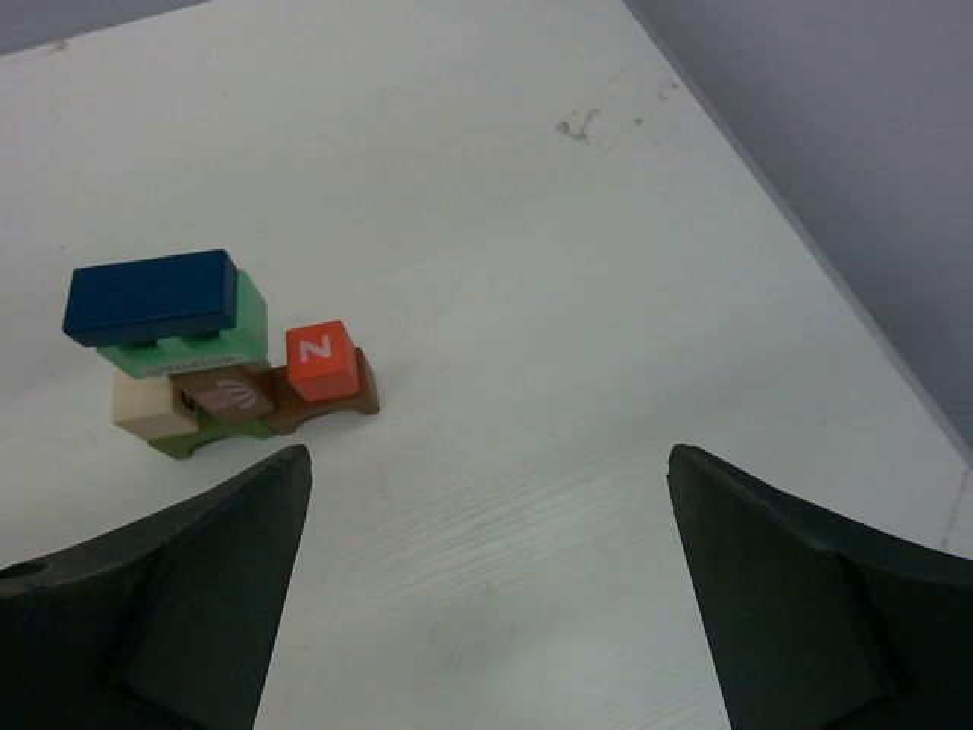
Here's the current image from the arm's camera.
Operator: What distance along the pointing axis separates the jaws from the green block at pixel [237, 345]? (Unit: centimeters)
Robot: 9.2
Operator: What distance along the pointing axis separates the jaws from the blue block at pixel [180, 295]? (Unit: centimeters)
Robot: 9.3
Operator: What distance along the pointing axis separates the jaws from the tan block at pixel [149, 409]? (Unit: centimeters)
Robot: 8.5
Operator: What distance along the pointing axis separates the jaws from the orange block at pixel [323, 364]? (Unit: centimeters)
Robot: 10.8
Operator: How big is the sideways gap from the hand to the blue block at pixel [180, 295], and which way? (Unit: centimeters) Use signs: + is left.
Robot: 12.5
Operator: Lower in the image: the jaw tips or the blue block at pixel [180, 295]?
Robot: the jaw tips
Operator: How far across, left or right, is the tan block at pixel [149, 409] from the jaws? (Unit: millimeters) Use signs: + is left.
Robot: 165
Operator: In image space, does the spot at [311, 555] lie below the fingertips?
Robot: yes
